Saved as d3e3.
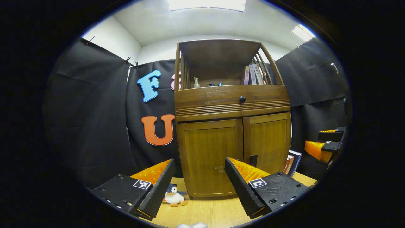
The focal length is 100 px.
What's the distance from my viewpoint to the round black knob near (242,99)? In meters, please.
0.372
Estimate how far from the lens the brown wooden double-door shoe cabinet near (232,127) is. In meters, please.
0.382
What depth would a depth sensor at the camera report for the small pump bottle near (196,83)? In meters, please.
0.709
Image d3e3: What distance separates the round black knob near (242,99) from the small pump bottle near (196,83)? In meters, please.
0.437
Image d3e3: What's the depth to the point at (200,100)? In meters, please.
0.393
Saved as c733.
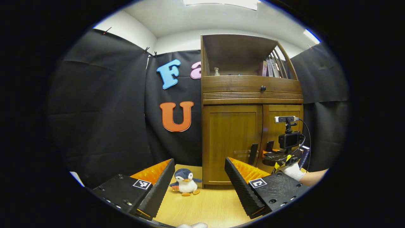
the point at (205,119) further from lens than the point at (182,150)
No.
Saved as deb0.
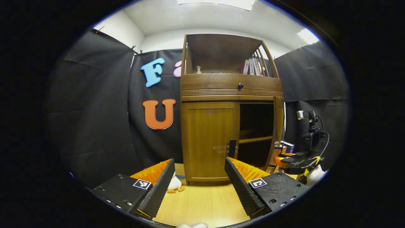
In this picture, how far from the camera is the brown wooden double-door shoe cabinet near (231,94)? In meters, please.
0.429
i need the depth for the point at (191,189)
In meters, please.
0.489
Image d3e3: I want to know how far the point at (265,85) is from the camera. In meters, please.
0.376
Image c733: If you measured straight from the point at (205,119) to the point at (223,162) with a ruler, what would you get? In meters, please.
0.258
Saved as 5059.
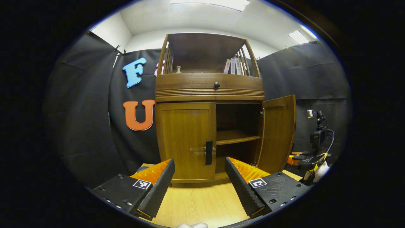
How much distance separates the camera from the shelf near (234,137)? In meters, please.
0.519
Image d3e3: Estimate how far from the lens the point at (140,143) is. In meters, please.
0.753
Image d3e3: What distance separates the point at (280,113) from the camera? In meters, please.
0.365
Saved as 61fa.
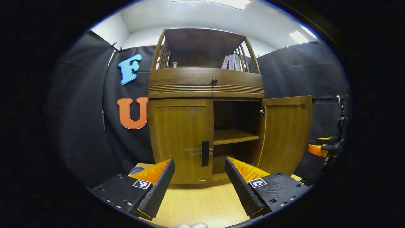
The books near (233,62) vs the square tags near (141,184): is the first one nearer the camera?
No.
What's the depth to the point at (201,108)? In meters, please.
0.405
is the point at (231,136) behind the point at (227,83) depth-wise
Yes.
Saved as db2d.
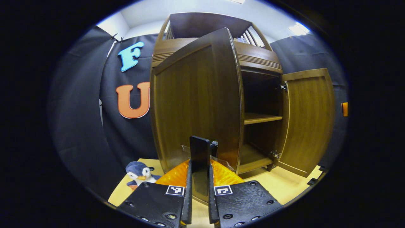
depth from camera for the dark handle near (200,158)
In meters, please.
0.115
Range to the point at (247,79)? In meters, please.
0.434
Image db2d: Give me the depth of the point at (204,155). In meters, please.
0.110
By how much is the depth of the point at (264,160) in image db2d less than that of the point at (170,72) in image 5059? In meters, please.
0.227
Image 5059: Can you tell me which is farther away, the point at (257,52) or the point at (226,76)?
point at (257,52)
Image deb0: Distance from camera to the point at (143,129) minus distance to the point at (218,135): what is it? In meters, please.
0.370
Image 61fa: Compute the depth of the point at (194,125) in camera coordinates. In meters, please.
0.406
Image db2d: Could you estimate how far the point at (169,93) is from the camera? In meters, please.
0.233
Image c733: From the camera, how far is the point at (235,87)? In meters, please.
0.404
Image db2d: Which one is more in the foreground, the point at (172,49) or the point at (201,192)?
point at (201,192)
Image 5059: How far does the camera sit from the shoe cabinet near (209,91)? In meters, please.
0.432
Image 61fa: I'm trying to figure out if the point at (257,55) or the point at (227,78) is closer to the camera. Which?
point at (227,78)
